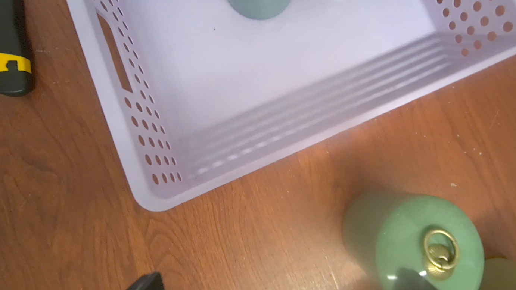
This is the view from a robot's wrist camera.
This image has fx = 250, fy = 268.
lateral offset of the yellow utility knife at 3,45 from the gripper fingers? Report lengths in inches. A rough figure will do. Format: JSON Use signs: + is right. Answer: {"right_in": -11}
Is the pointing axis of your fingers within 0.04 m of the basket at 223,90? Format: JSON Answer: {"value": false}
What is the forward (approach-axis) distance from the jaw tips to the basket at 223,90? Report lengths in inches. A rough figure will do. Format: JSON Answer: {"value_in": 8}
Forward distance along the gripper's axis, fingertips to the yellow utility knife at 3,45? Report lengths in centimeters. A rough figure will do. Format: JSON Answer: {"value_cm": 19}
